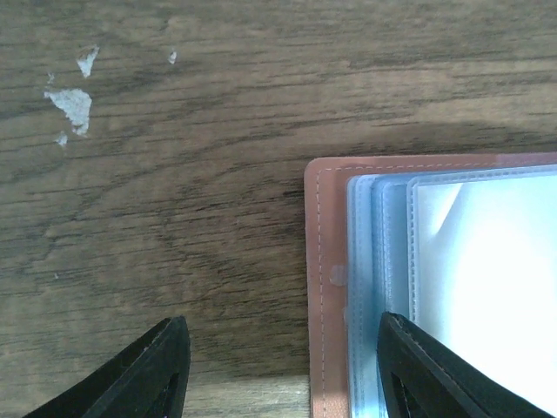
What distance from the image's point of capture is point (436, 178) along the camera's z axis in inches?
3.47

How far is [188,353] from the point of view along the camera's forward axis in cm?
9.5

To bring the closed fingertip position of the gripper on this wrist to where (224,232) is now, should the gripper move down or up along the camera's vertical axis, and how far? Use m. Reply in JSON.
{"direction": "up", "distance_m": 0.029}

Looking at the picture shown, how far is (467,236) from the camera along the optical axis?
90mm

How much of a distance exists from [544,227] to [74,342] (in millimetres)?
140

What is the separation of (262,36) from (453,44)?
59 mm

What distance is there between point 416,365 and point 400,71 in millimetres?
83

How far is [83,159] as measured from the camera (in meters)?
0.100

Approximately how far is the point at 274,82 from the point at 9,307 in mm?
104

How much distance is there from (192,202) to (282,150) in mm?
31

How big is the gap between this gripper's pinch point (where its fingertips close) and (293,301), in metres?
0.013

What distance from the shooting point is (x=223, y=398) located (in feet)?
0.345

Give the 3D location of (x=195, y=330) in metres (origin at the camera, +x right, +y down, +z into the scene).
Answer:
(-0.027, 0.036, 0.104)

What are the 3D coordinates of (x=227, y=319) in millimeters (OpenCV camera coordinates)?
(-17, 33, 104)

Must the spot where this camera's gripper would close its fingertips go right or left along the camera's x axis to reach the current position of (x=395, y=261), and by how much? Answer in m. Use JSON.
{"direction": "right", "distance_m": 0.030}

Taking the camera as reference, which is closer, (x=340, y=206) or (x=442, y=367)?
(x=442, y=367)

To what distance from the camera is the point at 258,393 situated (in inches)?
4.16

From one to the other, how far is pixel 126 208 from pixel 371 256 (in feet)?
0.239

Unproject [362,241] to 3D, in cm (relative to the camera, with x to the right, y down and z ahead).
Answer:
(2.2, 0.8, 9.4)

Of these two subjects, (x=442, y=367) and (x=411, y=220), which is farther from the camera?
(x=411, y=220)

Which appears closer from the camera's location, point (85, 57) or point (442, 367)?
point (442, 367)

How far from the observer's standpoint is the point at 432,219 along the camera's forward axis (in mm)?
88

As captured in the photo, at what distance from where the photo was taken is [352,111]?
10.4 centimetres

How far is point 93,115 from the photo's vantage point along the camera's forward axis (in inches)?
3.94

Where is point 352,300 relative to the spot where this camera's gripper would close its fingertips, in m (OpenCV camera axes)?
(0.020, -0.009, 0.002)
